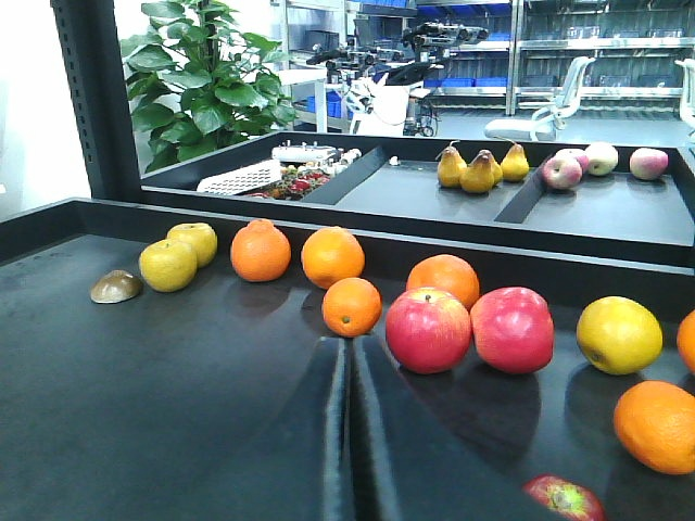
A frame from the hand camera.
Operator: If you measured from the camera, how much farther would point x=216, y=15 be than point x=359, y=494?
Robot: 2.387 m more distance.
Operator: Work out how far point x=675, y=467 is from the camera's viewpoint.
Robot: I'd estimate 0.435 m.
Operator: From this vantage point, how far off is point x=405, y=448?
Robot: It's 0.074 m away.
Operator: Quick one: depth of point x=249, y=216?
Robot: About 1.040 m from the camera.
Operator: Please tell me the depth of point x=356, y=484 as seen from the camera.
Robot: It's about 0.099 m away.
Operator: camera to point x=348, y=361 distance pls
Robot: 0.112 m or so.
